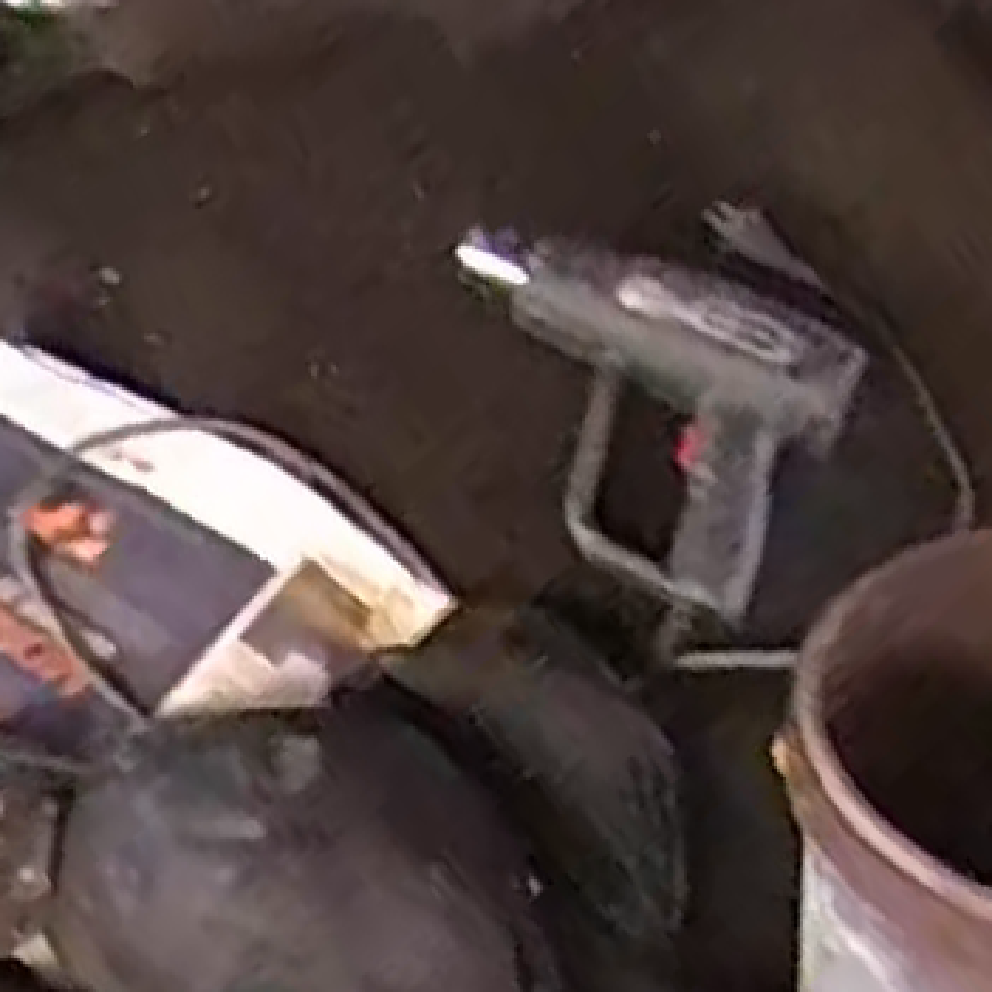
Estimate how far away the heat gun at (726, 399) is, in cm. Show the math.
Opposite edges: (454, 247), (838, 439)
Real span ≈ 23.0 cm
Span in pixels = √((838 − 454)² + (439 − 247)²) = 429 px
Focal length ≈ 1920 px
Depth = focal length × real span ÷ span in pixels = 1920 × 23.0 ÷ 429 = 102.9 cm
